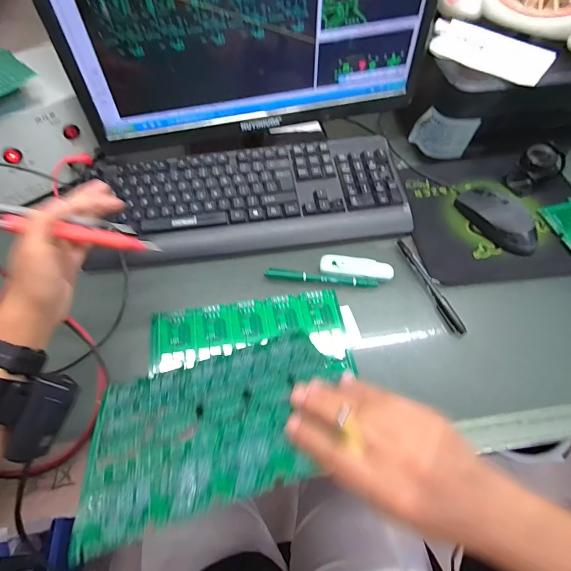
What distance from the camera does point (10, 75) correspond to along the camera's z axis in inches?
15.06

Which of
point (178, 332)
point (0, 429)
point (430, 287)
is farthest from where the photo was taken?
point (430, 287)

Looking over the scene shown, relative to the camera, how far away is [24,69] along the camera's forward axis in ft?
1.27

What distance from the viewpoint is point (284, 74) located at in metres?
0.82

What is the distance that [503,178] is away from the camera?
53.4 cm

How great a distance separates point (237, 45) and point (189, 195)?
477 millimetres

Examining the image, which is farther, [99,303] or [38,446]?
[99,303]

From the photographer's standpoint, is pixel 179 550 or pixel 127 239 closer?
pixel 127 239

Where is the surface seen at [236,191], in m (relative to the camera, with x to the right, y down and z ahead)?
(-0.069, -0.127, 0.468)

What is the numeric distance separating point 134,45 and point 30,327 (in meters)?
0.33

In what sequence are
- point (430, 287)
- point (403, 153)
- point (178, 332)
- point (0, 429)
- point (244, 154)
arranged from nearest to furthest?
point (0, 429), point (178, 332), point (430, 287), point (244, 154), point (403, 153)

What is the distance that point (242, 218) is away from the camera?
45.4 centimetres

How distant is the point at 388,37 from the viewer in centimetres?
45.2

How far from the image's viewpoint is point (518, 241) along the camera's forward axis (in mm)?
469

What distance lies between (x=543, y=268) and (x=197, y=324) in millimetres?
440

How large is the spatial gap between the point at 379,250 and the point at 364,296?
7.2cm

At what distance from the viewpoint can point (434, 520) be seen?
20.9 centimetres

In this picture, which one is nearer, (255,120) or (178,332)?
(178,332)

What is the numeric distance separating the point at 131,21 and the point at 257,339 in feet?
1.22

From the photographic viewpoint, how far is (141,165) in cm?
47.6

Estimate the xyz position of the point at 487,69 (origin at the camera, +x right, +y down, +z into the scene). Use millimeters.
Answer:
(253, -273, 470)

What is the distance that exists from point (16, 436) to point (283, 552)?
0.46m

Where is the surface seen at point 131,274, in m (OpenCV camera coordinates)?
(-0.198, -0.014, 0.427)
